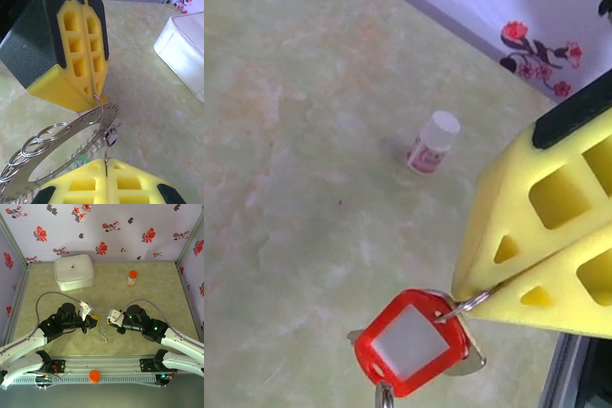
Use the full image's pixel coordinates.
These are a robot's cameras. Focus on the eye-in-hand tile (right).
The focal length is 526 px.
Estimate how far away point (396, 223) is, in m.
0.411
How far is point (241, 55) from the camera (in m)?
0.461
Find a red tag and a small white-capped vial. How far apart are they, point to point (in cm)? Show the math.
Red tag: at (408, 343), depth ≈ 12.5 cm
Small white-capped vial: at (433, 143), depth ≈ 42.8 cm
Offset across the image ≈ 11.8 cm
Depth offset = 42.8 − 12.5 = 30.3 cm
Distance = √(offset across the image² + depth offset²) = √(11.8² + 30.3²) = 32.5 cm
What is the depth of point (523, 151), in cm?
10.5
